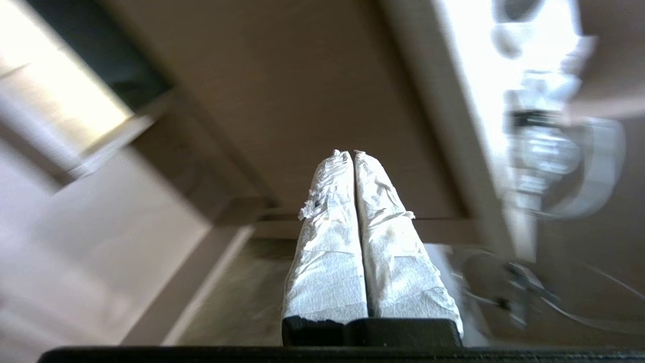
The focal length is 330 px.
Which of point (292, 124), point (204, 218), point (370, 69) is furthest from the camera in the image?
point (204, 218)

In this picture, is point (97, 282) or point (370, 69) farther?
point (97, 282)

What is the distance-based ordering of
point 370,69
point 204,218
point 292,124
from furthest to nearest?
point 204,218 > point 292,124 > point 370,69

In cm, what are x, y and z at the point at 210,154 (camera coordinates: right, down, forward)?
(-22.8, -5.9, 66.4)

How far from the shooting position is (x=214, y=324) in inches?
26.49

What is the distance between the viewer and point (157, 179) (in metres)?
0.621

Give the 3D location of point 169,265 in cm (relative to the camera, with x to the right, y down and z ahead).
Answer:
(-29.3, 15.7, 62.2)

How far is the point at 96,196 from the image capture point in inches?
21.28

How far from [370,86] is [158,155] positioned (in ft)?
1.520

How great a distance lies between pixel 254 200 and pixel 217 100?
0.253 m

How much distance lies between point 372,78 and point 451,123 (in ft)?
0.313

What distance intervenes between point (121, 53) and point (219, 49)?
0.998 feet

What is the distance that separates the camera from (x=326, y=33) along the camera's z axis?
331 millimetres

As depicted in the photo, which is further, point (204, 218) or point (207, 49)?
point (204, 218)

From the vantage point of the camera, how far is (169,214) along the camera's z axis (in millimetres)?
628

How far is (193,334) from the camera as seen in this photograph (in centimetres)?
67.6

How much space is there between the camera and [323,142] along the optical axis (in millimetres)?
462

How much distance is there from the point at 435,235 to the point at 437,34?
308mm

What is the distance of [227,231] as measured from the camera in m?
0.672

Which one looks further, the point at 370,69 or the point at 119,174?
the point at 119,174

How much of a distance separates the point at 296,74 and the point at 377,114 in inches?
4.31

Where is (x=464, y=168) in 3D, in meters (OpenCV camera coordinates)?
(0.163, -0.017, 0.375)

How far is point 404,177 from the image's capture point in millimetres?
435
